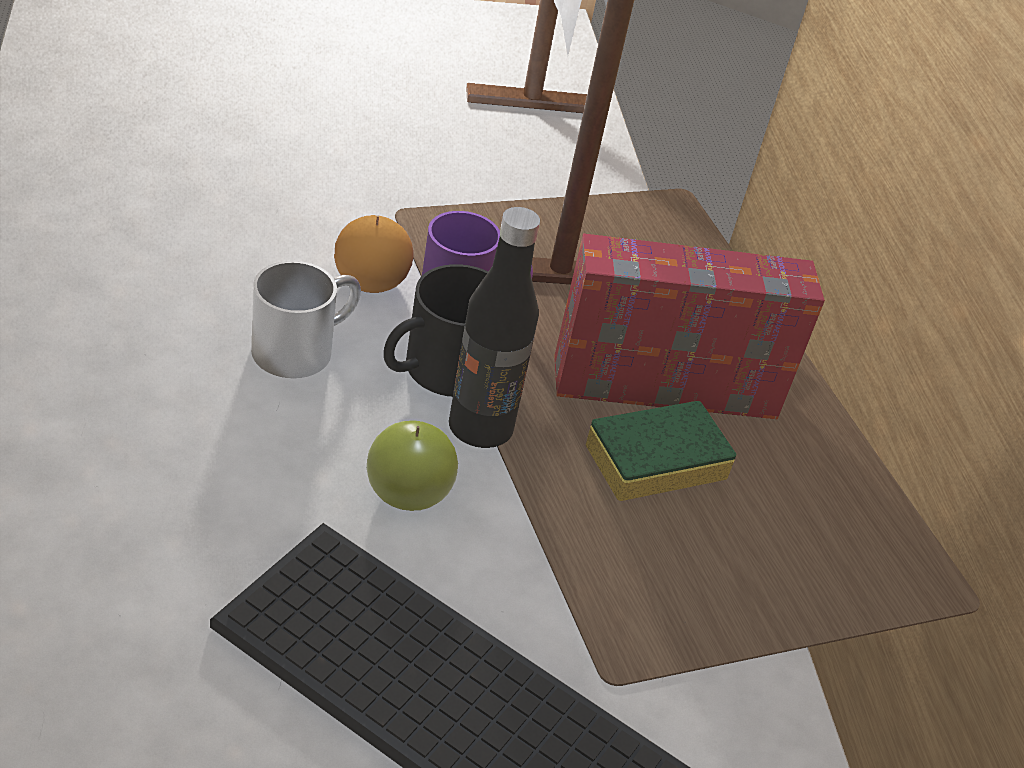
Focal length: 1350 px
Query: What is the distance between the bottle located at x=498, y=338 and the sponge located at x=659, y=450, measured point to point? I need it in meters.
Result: 0.18 m
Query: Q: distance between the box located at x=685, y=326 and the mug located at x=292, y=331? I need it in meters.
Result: I get 0.35 m.
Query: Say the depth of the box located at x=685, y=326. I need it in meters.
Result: Somewhere near 1.22 m.
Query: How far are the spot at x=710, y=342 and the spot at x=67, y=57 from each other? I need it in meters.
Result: Approximately 0.85 m.
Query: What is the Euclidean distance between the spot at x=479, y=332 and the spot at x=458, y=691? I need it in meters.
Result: It's about 0.30 m.
